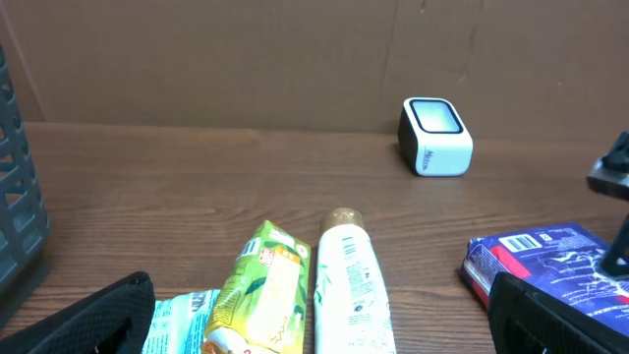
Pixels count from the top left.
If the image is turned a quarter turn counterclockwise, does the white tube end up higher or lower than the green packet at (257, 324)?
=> Higher
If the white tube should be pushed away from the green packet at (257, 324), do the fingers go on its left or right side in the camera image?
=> Left
